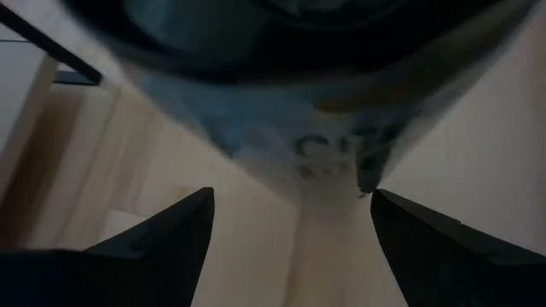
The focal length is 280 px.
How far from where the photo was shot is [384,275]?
6.05 inches

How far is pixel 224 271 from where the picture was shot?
0.560 ft

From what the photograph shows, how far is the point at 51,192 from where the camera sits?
21.3 centimetres

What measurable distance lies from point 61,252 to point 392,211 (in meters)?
0.09

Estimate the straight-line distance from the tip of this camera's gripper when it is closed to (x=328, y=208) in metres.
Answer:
0.07

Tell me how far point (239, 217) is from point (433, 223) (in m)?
0.12

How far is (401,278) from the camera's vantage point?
0.292ft

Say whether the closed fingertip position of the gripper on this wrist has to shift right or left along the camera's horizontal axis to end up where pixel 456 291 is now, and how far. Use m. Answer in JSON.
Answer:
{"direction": "right", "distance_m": 0.034}

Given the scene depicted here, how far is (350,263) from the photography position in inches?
6.25

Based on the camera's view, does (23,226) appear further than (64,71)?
No

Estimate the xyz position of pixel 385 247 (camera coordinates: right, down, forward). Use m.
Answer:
(0.040, 0.033, 0.099)

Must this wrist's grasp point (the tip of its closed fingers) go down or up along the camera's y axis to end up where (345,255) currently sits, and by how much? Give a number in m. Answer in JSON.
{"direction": "down", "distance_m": 0.039}

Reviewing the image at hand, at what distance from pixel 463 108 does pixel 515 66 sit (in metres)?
0.04

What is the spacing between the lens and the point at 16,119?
0.18 meters

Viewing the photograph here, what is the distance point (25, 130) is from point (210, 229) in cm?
17.8

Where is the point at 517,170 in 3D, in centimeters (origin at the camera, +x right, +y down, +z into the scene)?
(13.8, 0.8, 15.5)

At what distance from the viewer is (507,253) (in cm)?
6.1

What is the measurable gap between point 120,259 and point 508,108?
0.21 metres

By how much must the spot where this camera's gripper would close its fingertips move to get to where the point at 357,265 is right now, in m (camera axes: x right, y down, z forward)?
(0.037, 0.044, 0.048)

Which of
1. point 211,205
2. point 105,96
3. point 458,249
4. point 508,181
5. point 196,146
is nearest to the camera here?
point 458,249

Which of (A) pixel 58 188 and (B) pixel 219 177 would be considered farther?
(A) pixel 58 188

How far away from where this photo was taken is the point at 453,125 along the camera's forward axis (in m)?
0.17

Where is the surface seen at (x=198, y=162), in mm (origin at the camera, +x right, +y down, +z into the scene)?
(-54, 4, 195)

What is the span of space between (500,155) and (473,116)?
0.090 feet

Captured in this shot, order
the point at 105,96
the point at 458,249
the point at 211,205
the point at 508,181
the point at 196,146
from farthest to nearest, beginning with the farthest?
1. the point at 105,96
2. the point at 196,146
3. the point at 508,181
4. the point at 211,205
5. the point at 458,249

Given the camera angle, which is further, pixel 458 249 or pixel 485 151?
pixel 485 151

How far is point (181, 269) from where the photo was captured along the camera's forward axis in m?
0.07
